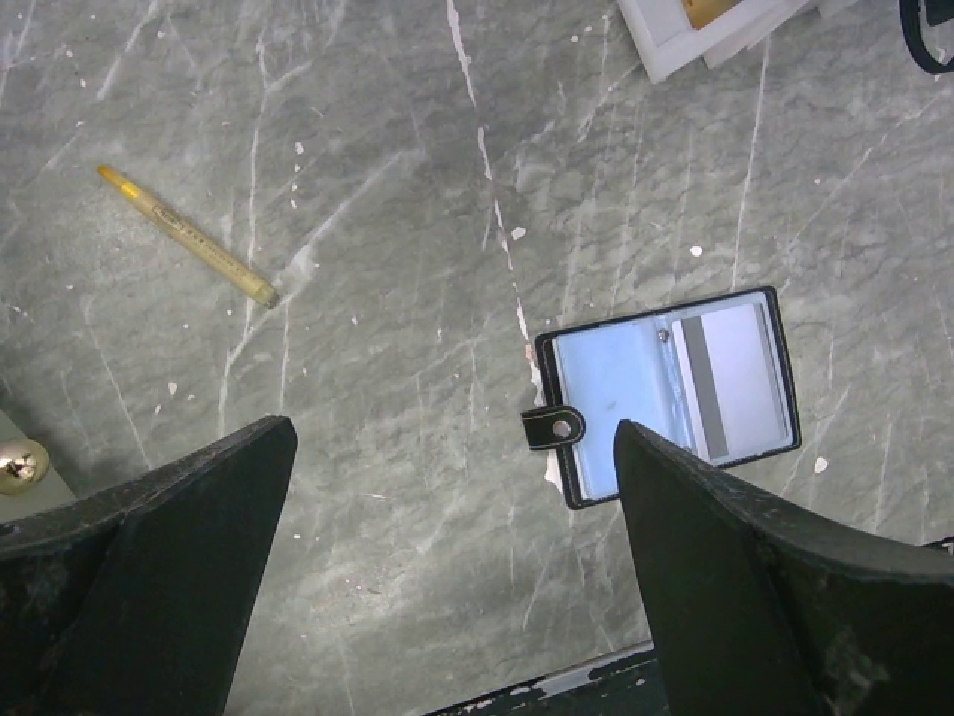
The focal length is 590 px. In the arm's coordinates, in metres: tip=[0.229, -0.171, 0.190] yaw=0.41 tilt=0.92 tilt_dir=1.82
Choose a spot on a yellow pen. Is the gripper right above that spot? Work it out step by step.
Yellow pen: pixel (185, 236)
Spot straight below the gripper: (417, 406)
Offset right in the image ~ -0.121 m
Offset up in the image ~ 0.088 m
Image right, in the arm's axes = (cos(yaw), sin(yaw)) = (cos(0.41), sin(0.41)) = (0.917, 0.399)
Image up, in the arm's axes = (-sin(yaw), cos(yaw)) = (-0.399, 0.917)
Move = offset right * image right + offset up * image up = -0.121 * (0.917, 0.399) + 0.088 * (-0.399, 0.917) = (-0.146, 0.032) m
New position = tip + move = (0.229, -0.171) + (-0.146, 0.032) = (0.083, -0.139) m
Distance to move = sqrt((-0.146)**2 + 0.032**2) = 0.149 m
Lined up (within 0.02 m)? 0.149 >= 0.02, so no
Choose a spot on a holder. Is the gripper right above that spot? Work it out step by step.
Holder: pixel (664, 393)
Spot straight below the gripper: (417, 406)
Offset right in the image ~ 0.144 m
Offset up in the image ~ 0.007 m
Image right, in the arm's axes = (cos(yaw), sin(yaw)) = (cos(0.41), sin(0.41)) = (0.917, 0.399)
Image up, in the arm's axes = (-sin(yaw), cos(yaw)) = (-0.399, 0.917)
Move = offset right * image right + offset up * image up = 0.144 * (0.917, 0.399) + 0.007 * (-0.399, 0.917) = (0.129, 0.064) m
New position = tip + move = (0.229, -0.171) + (0.129, 0.064) = (0.358, -0.107) m
Distance to move = sqrt(0.129**2 + 0.064**2) = 0.144 m
Lined up (within 0.02 m)? 0.144 >= 0.02, so no
